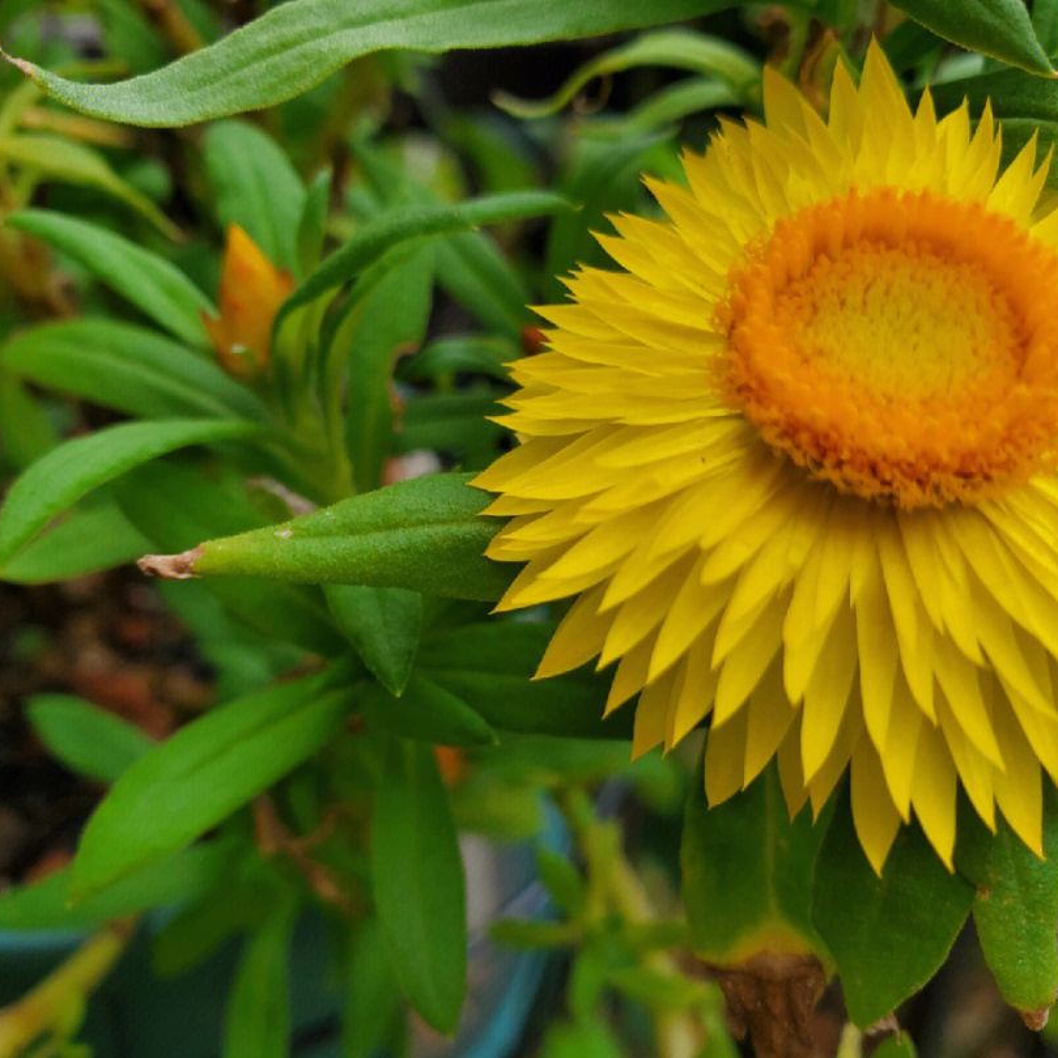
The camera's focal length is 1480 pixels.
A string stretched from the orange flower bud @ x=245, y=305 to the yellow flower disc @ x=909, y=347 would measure 6 cm.
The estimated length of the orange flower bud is 1 cm.
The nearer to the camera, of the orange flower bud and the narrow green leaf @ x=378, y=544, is the narrow green leaf.
